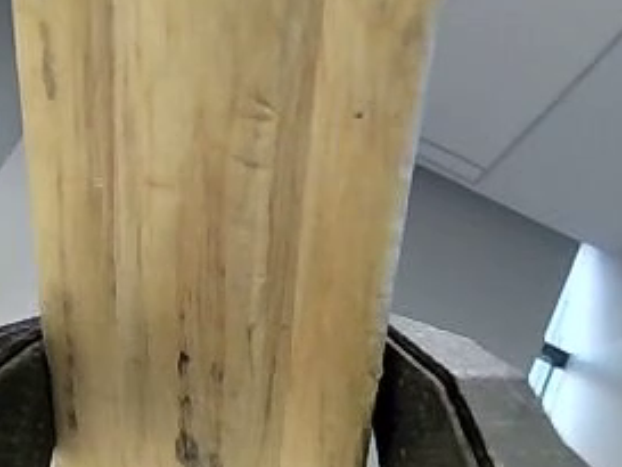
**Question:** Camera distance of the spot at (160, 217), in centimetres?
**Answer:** 7.3

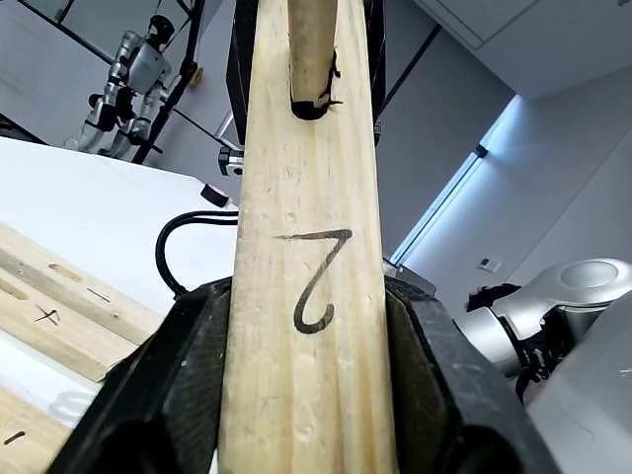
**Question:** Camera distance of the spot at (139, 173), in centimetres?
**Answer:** 83.8

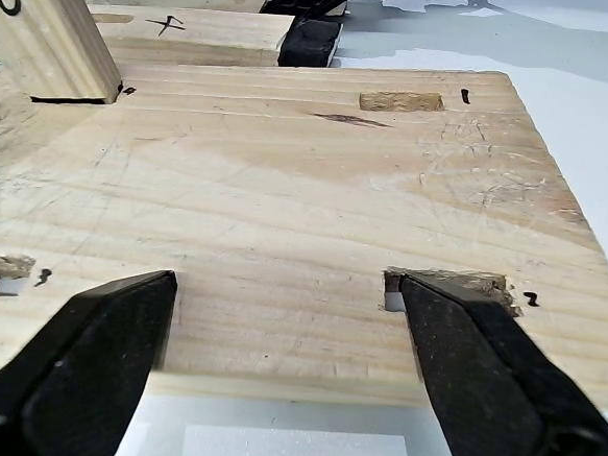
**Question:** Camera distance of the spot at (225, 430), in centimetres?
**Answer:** 10.0

